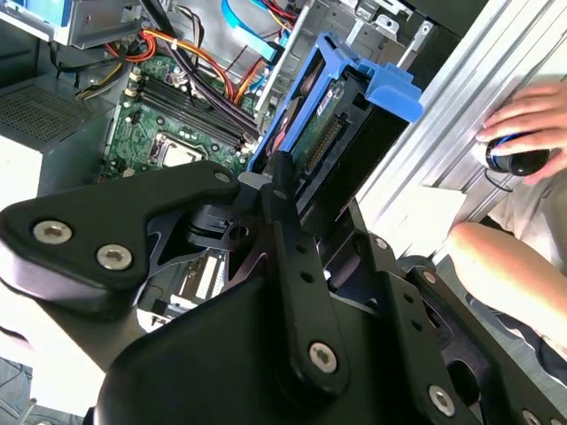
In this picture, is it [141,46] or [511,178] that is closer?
[141,46]

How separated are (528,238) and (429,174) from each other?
1.107ft

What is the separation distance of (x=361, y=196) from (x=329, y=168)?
386mm

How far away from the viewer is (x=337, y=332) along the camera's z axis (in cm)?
7.2

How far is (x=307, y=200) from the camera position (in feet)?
0.439

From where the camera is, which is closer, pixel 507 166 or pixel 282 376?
pixel 282 376

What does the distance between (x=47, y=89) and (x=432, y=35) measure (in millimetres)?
406

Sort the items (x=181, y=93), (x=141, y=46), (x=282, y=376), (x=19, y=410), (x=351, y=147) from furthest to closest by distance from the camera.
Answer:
1. (x=19, y=410)
2. (x=181, y=93)
3. (x=141, y=46)
4. (x=351, y=147)
5. (x=282, y=376)

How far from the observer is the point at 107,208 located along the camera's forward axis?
0.078m

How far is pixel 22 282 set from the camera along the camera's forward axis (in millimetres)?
63

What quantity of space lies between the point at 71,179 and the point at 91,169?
53mm

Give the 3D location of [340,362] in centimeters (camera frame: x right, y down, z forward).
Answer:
(1.1, 2.9, 6.6)

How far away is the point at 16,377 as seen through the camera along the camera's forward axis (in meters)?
2.135

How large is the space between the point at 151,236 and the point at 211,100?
0.301 metres

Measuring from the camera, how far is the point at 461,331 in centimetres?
10.1

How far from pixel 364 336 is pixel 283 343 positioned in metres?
0.027

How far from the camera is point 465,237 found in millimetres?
488

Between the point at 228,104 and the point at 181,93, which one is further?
the point at 181,93

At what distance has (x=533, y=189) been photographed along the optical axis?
627 mm

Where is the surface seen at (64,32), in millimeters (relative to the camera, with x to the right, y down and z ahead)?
(-161, -131, 255)

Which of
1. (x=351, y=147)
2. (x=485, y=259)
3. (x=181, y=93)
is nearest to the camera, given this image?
(x=351, y=147)

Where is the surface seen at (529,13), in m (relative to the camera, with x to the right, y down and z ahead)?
(0.267, -0.213, 0.376)

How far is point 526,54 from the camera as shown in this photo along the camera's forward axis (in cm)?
39.5
